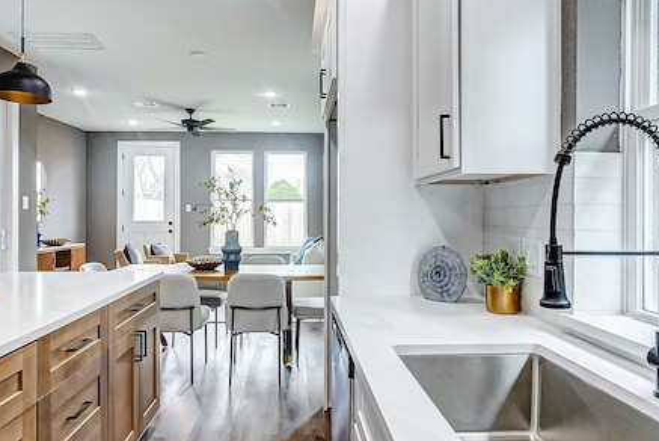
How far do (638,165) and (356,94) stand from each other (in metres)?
1.02

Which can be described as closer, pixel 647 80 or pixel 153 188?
pixel 647 80

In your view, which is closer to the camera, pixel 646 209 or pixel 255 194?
pixel 646 209

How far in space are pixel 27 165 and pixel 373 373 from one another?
439cm

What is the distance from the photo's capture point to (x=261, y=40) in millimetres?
3809

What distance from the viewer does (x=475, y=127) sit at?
4.57 feet

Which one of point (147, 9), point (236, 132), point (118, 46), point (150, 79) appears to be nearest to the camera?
point (147, 9)

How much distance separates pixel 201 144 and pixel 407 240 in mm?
6722

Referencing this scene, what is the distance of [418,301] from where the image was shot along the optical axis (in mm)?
1823

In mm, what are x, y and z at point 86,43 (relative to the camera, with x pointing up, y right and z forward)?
(1394, -1912, 3821)

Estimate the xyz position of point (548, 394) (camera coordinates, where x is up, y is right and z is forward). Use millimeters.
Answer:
(-428, 536, 1204)

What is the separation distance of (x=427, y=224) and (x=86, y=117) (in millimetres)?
6322

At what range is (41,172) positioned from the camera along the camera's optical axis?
645 centimetres

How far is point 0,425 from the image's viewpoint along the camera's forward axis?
128 cm

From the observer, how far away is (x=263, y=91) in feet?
17.7

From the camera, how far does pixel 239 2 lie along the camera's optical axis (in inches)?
124

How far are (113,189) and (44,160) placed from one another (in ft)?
4.61

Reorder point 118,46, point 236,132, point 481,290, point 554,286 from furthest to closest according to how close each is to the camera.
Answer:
1. point 236,132
2. point 118,46
3. point 481,290
4. point 554,286

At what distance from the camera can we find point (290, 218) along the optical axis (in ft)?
26.6

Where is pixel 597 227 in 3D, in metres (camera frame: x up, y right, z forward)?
(-0.02, 0.75, 1.37)

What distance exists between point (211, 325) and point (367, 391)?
4793mm

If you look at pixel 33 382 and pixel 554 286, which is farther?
pixel 33 382

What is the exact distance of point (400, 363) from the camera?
1.11 meters
